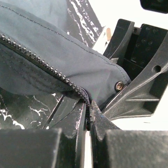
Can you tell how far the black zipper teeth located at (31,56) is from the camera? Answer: I'd say 11.5 cm.
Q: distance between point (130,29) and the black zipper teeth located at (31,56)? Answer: Best guess: 13.1 cm.
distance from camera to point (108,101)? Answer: Approximately 15.4 cm.
